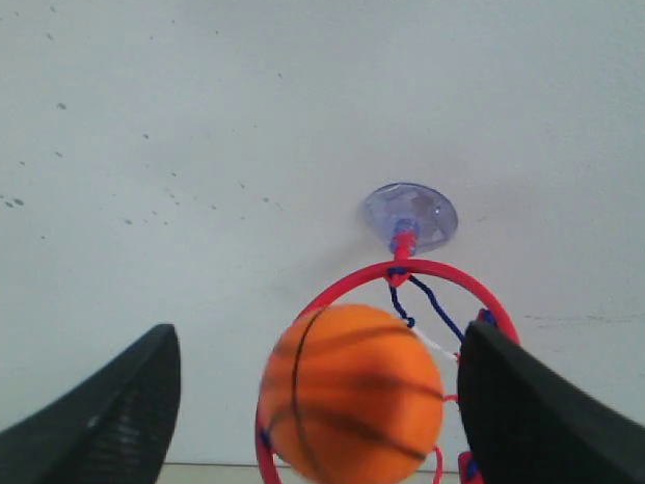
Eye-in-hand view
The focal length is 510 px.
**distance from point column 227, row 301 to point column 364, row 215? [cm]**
11.9 cm

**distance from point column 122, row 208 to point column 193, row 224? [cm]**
4.2 cm

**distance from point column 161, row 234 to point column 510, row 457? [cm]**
22.5 cm

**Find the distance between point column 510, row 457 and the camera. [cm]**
9.7 cm

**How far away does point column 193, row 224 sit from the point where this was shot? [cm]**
26.7 cm

